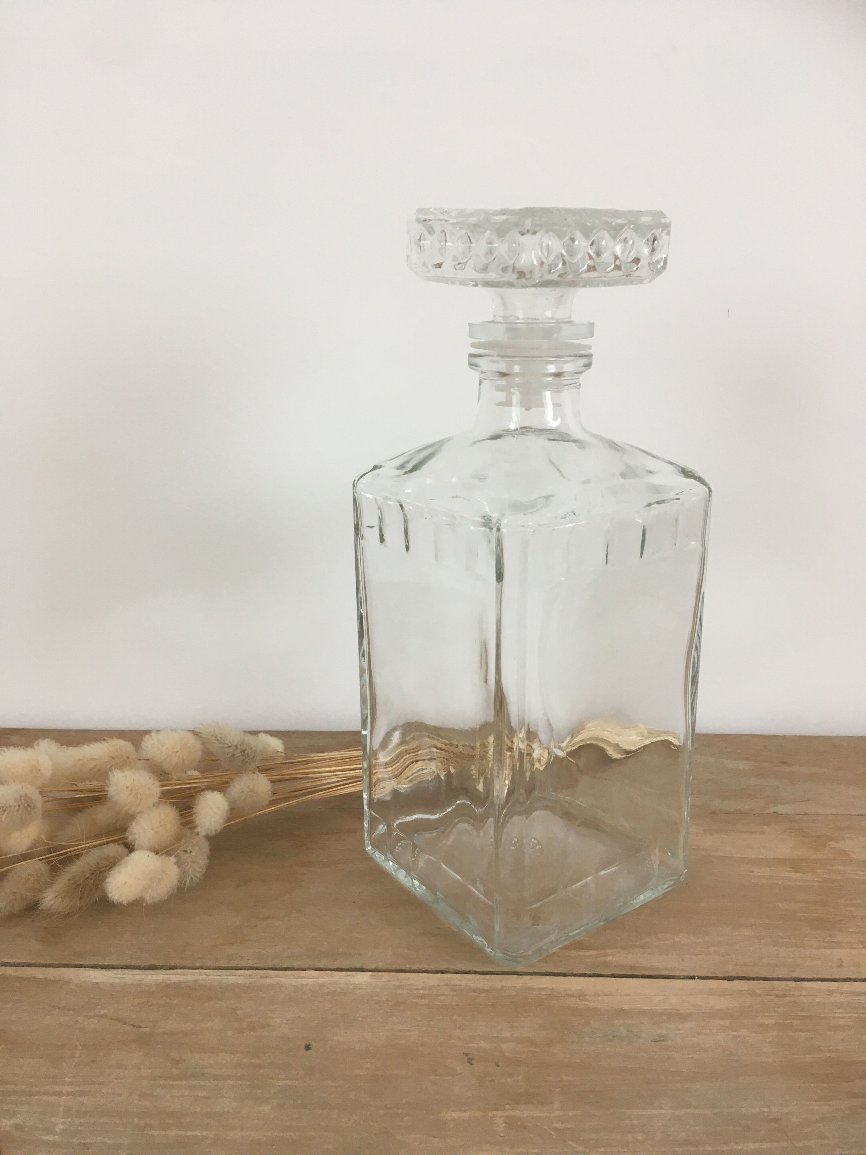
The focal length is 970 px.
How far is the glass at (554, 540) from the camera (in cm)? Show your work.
Endpoints: (526, 206), (526, 965)
Real size ≈ 26.3 cm
Size in the image = 965 − 206 = 759 px
Distance = focal length × real size ÷ size in the image = 970 × 26.3 ÷ 759 = 33.6 cm
